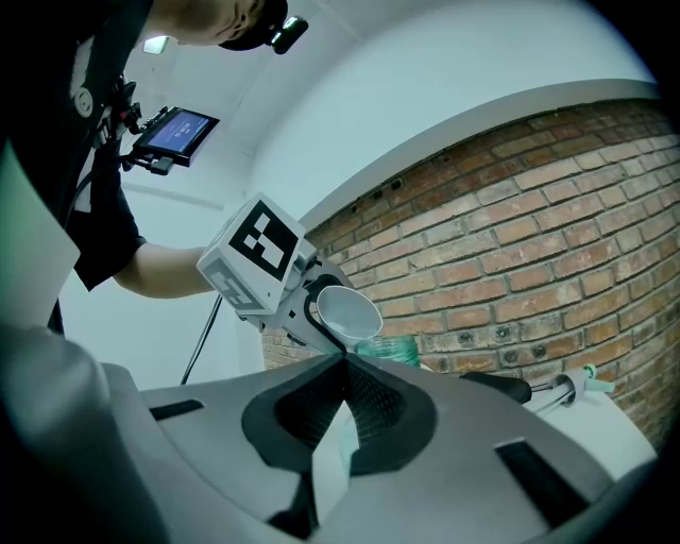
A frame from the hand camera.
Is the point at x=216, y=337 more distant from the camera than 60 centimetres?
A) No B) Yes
B) Yes
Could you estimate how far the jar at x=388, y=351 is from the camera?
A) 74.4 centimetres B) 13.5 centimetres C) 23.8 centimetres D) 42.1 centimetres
B) 13.5 centimetres
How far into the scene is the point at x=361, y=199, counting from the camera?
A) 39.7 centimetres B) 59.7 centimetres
B) 59.7 centimetres
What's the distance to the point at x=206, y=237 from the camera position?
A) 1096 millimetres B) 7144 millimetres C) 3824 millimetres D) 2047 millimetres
A) 1096 millimetres
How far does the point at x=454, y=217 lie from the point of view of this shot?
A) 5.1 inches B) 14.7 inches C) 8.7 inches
B) 14.7 inches
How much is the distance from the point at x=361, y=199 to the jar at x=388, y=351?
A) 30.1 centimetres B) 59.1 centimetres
B) 59.1 centimetres
